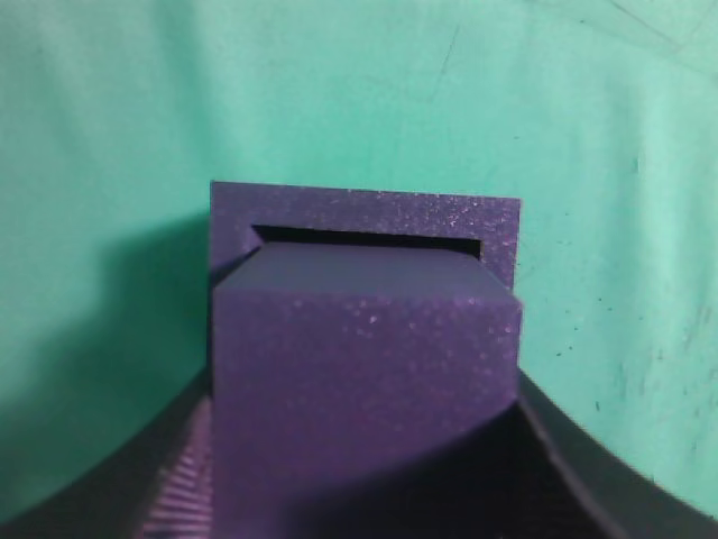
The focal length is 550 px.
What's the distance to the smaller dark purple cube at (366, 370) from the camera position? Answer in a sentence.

The smaller dark purple cube at (366, 370) lies at roughly 10.4 centimetres from the camera.

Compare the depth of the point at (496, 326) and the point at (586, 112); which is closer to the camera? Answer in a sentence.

In the comparison between the point at (496, 326) and the point at (586, 112), the closer to the camera is the point at (496, 326).

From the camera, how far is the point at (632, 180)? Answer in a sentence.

The distance between the lens and the point at (632, 180) is 21.4 centimetres.

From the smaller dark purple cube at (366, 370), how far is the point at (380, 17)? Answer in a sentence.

The distance separating the smaller dark purple cube at (366, 370) and the point at (380, 17) is roughly 16.2 centimetres.

